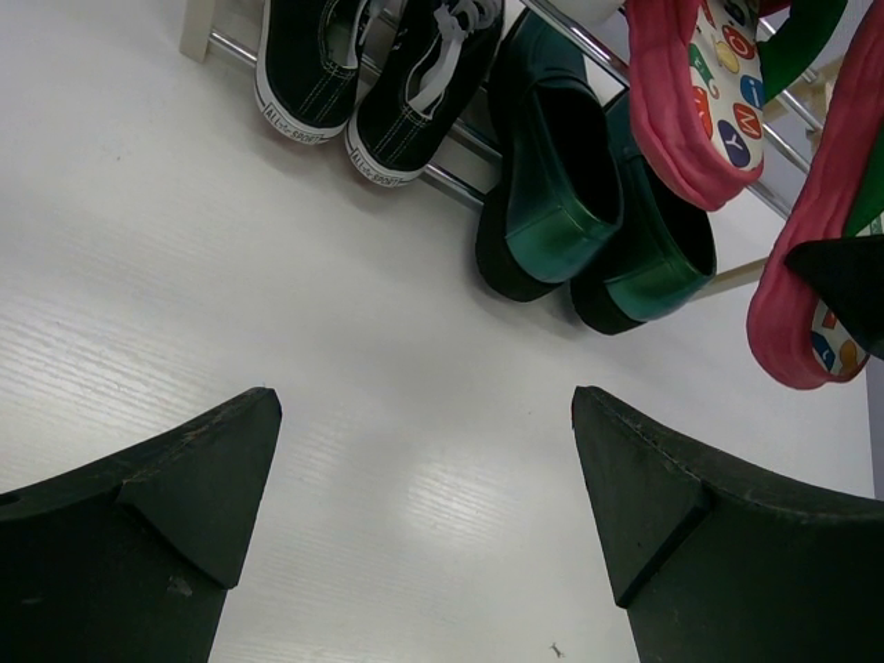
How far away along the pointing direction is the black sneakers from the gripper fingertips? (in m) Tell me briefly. Close to 0.246 meters.
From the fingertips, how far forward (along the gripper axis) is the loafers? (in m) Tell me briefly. Roughly 0.212 meters.
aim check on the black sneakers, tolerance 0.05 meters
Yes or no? no
